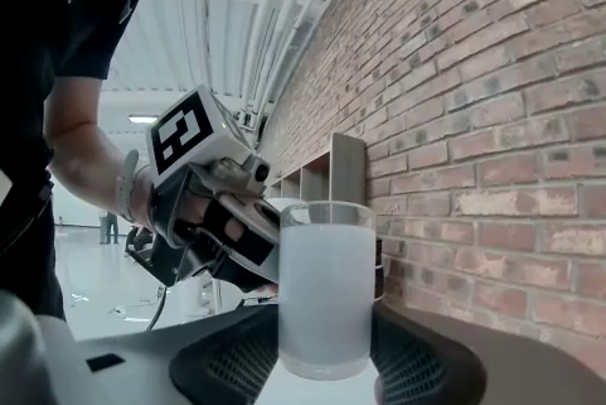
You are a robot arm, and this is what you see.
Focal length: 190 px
Input: Tell me the width of the cup in the real world. Use metres.
Output: 0.048 m
Input: Where along the depth axis is the cup, counting from the camera, in metres?
Output: 0.082 m
